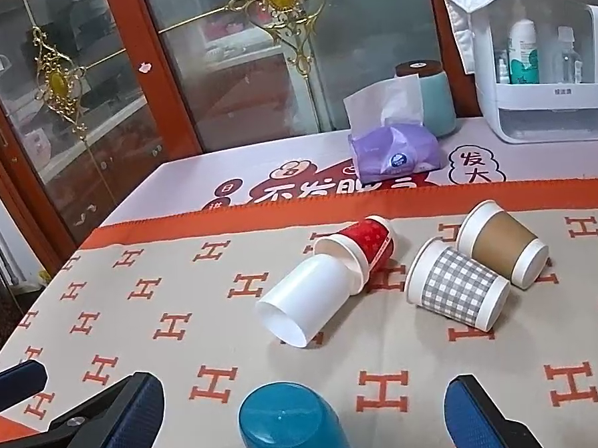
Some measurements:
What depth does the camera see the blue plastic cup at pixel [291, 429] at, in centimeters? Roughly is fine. I'd say 24 centimeters.
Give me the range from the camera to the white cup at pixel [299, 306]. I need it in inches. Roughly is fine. Somewhere near 16 inches.
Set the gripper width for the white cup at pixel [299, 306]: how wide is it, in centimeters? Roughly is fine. Looks like 6 centimeters.
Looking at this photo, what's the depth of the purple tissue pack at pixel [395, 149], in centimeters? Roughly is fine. That's 62 centimeters.
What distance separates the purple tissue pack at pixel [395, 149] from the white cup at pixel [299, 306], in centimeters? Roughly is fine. My estimate is 35 centimeters.
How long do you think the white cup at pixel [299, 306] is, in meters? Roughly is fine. My estimate is 0.11 meters.
